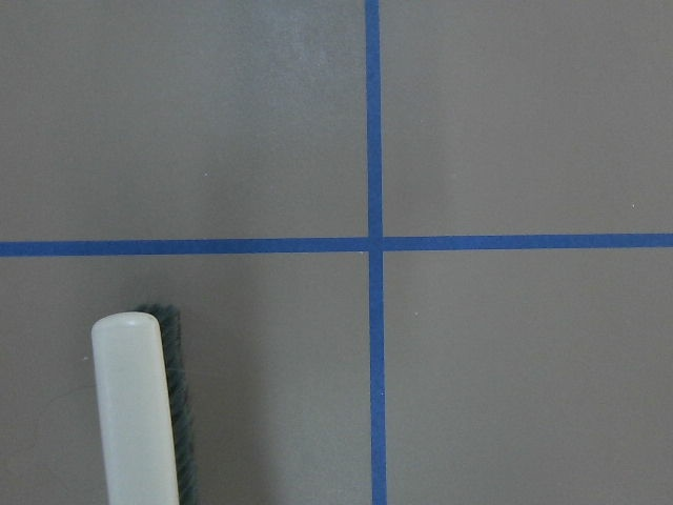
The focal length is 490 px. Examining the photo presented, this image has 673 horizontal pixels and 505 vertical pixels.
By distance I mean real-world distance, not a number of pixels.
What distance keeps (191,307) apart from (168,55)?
0.569 feet

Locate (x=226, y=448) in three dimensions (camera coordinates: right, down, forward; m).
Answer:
(-0.075, 0.133, 0.327)

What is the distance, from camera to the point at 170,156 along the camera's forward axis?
0.331m

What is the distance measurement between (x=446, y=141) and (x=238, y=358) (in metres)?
0.207

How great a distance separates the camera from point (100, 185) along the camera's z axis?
328 mm

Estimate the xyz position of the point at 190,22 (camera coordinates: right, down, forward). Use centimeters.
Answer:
(-10.1, -15.7, 33.4)

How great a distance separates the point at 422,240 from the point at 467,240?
3.2cm

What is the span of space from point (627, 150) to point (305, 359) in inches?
10.69

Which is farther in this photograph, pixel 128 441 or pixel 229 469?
pixel 229 469

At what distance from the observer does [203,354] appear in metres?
0.329

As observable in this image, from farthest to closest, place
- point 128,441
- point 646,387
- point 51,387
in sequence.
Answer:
1. point 646,387
2. point 51,387
3. point 128,441

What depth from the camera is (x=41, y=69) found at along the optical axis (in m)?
0.328

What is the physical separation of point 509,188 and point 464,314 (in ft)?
0.307

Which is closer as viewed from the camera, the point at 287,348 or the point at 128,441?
the point at 128,441

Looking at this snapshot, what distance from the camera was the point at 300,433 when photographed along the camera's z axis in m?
0.330

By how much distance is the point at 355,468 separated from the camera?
1.086 ft

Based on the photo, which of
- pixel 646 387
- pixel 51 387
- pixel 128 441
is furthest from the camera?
pixel 646 387

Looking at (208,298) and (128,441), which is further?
(208,298)

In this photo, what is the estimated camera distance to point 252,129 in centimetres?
33.4

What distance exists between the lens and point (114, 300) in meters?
0.327

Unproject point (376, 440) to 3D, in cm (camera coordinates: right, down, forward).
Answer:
(2.7, 12.9, 33.2)

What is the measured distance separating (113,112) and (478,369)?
30.7 cm

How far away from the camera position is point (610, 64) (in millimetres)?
348
